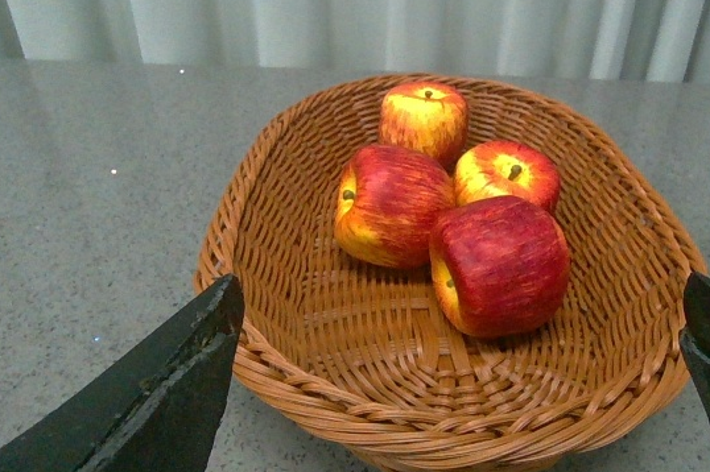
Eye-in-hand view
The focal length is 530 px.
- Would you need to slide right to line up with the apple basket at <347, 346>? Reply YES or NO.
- NO.
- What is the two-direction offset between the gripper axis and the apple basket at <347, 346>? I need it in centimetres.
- The alignment correction needed for the apple basket at <347, 346> in gripper coordinates is 3.9cm left and 13.8cm down.
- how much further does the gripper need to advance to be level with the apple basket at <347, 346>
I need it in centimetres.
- To be level with the apple basket at <347, 346>, the gripper must still advance 10.8cm.
